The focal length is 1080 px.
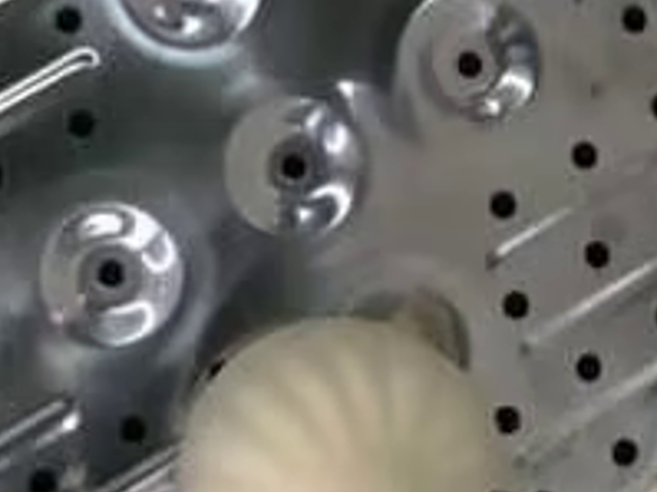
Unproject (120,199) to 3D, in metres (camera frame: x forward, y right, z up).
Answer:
(0.257, -0.050, 0.011)

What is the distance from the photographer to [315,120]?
267 mm

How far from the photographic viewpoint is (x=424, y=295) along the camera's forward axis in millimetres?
270

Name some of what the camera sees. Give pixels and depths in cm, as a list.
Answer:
- steamer (288, 77): 26.6 cm

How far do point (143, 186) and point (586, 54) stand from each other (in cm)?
11.6

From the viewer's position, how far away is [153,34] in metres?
0.260

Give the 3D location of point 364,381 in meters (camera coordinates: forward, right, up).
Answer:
(0.229, 0.007, -0.028)

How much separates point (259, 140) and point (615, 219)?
0.092m

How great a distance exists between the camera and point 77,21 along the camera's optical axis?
0.258 metres

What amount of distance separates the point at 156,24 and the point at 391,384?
0.104 m

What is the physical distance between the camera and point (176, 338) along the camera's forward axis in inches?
10.17

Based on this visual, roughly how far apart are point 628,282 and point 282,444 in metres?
0.106

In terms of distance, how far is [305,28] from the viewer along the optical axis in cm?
26.7

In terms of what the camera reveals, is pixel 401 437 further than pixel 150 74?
No

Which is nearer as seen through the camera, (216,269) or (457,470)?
(457,470)

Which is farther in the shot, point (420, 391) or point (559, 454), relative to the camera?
point (559, 454)

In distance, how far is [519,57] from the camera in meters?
0.276

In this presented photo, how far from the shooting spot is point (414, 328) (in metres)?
0.269
